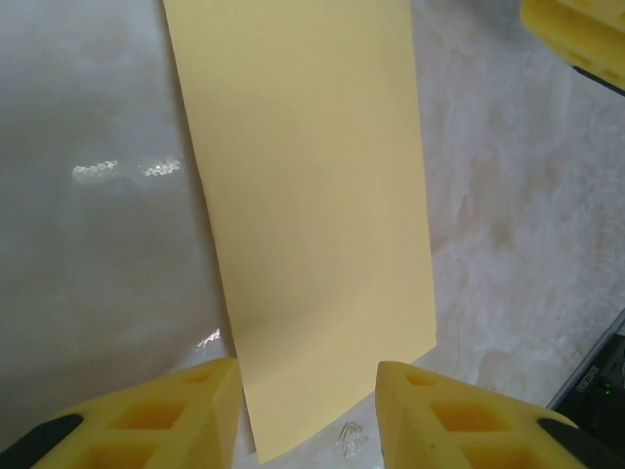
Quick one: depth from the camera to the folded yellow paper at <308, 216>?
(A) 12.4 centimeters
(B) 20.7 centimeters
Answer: A
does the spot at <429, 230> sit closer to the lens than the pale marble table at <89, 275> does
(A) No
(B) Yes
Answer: A
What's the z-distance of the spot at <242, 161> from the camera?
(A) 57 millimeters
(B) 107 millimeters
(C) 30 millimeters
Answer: B
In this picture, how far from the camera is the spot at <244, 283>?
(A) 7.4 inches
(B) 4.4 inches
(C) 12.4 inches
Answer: B
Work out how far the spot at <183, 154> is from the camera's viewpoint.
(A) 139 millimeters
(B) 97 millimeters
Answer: B
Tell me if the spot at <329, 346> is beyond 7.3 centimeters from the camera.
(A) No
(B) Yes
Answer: B
